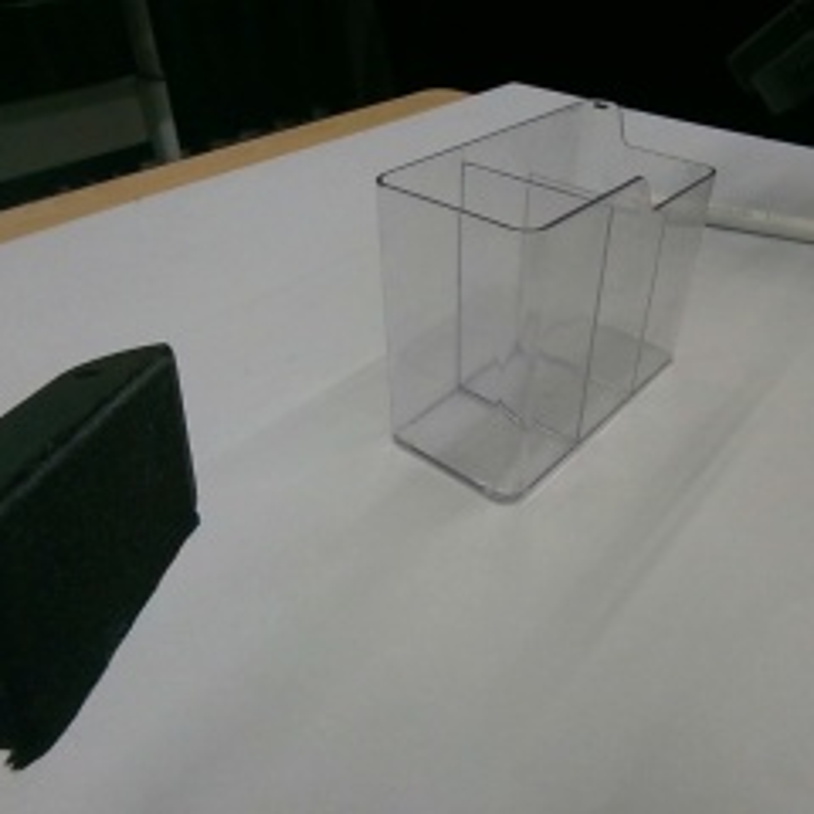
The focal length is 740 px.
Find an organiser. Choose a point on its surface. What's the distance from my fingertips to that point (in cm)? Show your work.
Where the fingertips would meet: pixel (541, 449), depth ≈ 11.2 cm
Organiser: pixel (537, 306), depth ≈ 21.2 cm
Ahead = object depth − fingertip depth = 21.2 − 11.2 = 10.0 cm
Right of the fingertips ≈ 0.8 cm
Down from the fingertips ≈ -3.5 cm
Distance = √(ahead² + right² + down²) = √(10.0² + 0.8² + (-3.5)²) = 10.6 cm
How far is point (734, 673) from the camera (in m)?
0.204
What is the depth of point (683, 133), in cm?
59.8
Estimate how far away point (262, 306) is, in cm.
36.3
